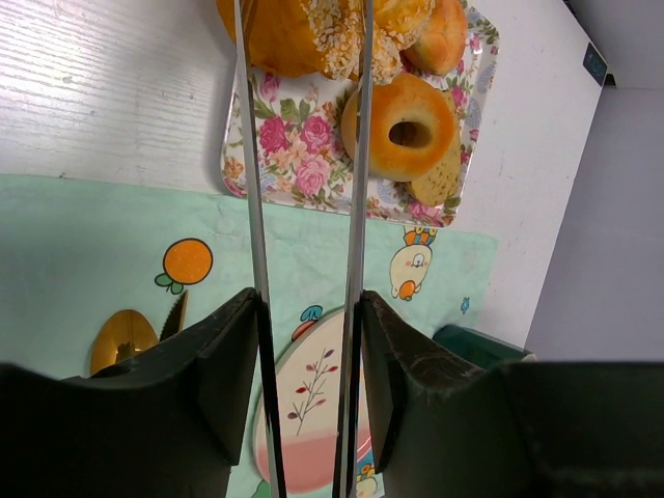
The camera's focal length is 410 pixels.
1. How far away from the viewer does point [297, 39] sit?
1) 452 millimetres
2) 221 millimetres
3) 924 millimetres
2)
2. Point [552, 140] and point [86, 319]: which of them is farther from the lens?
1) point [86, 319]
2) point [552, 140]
2)
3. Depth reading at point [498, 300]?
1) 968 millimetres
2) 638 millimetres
2)
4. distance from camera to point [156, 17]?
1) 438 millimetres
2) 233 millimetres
2)
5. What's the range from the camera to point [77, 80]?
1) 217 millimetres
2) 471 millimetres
1)
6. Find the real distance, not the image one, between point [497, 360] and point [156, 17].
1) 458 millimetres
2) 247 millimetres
1)
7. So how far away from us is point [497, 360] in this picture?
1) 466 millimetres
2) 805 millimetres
1)
